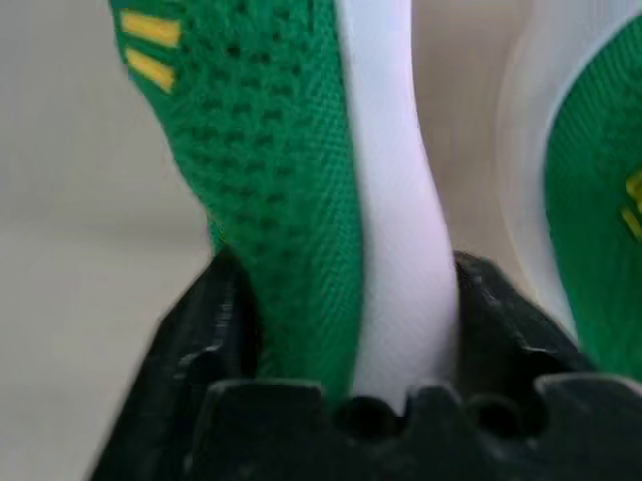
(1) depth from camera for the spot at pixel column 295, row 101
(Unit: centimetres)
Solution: Roughly 6.6 centimetres from the viewpoint.
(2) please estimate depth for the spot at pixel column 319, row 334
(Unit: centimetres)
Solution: Somewhere near 7.0 centimetres.
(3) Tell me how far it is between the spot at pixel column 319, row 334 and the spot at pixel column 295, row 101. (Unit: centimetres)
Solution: roughly 4.0 centimetres
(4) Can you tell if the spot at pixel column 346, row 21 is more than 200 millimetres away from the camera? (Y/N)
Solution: N
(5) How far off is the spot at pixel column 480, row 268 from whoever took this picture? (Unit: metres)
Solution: Approximately 0.075 metres.
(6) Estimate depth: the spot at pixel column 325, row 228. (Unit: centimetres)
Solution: The spot at pixel column 325, row 228 sits about 6.8 centimetres away.
